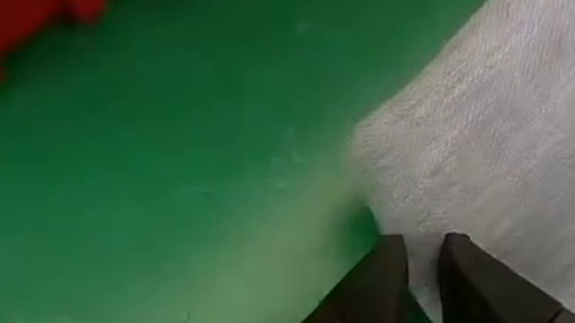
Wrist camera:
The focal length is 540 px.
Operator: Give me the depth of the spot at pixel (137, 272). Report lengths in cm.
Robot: Approximately 13.7cm
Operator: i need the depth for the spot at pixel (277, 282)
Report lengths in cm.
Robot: Approximately 13.6cm
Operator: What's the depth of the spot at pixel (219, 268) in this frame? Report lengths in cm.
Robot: Approximately 13.7cm
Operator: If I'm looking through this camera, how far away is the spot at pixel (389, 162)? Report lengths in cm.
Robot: Approximately 13.9cm
